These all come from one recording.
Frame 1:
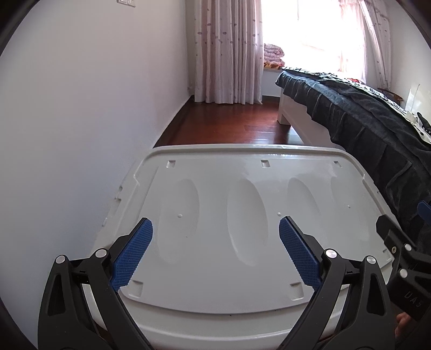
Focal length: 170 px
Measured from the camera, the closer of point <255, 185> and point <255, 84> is point <255, 185>.
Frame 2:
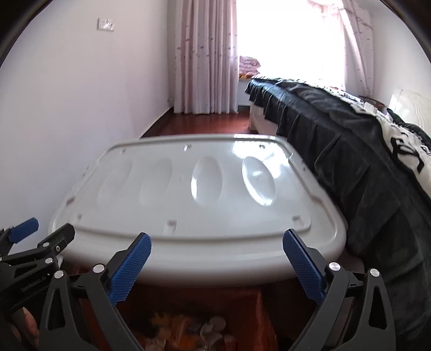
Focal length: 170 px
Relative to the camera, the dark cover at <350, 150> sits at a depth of 0.274 m.
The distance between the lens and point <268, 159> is 0.437 m.
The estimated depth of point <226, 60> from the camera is 1.513 m.
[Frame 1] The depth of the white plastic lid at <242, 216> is 0.279 m.
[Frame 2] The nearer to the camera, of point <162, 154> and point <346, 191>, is point <346, 191>.
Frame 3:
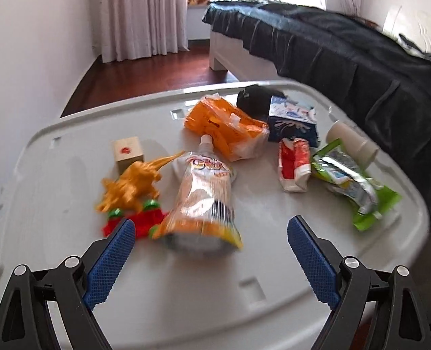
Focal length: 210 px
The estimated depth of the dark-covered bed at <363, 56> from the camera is 0.312 m.
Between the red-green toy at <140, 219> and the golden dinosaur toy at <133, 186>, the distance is 0.036 m.
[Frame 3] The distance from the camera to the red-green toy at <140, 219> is 0.194 m.
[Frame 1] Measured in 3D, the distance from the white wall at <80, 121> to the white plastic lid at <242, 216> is 0.550 m.
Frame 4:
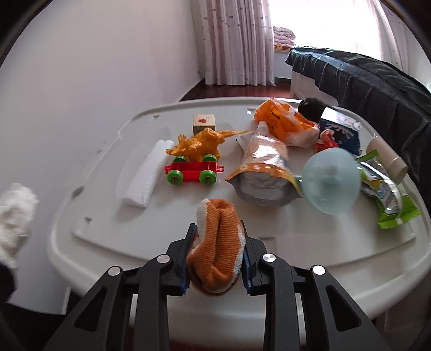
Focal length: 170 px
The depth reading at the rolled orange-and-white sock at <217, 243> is 0.079 m.
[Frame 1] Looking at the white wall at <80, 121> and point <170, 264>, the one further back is the white wall at <80, 121>.
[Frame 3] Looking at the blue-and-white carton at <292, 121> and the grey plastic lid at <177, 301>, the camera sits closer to the grey plastic lid.
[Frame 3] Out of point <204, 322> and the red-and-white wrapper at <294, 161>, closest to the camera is point <204, 322>.
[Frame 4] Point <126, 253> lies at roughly 0.142 m from the camera.
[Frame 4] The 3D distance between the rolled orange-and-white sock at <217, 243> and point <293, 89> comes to 1.481 m.
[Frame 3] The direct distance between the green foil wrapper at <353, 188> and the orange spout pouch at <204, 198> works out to 0.173 m.
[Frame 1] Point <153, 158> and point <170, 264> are 0.280 m apart.
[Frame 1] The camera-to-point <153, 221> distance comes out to 0.269 m.
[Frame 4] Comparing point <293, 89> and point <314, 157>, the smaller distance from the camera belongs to point <314, 157>.
